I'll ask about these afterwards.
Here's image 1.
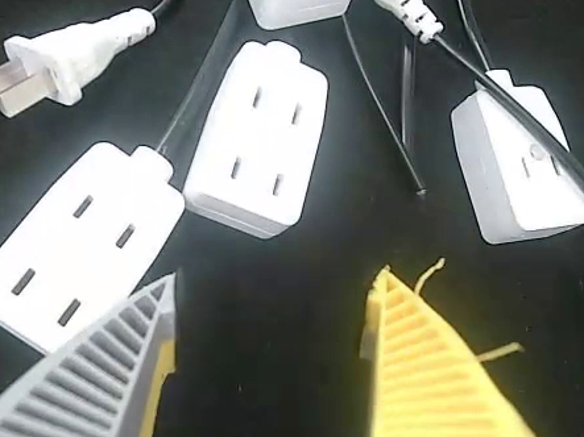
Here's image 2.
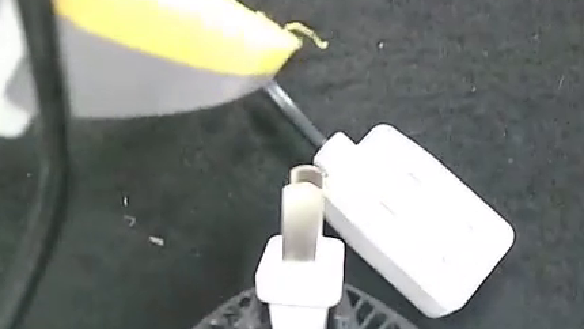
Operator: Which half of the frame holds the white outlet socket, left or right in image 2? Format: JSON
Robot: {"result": "right"}
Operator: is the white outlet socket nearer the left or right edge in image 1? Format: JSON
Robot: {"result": "left"}
